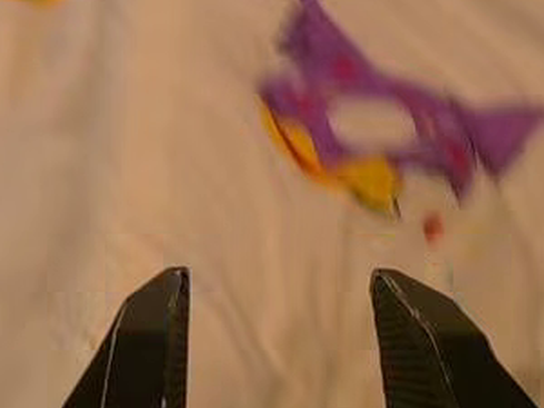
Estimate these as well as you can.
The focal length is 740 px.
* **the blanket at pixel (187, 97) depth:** 27.5 cm
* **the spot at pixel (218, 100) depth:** 27.5 cm
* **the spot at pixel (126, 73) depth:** 28.5 cm
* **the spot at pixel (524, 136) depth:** 28.3 cm
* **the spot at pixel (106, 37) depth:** 31.0 cm
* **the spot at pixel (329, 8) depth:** 31.5 cm
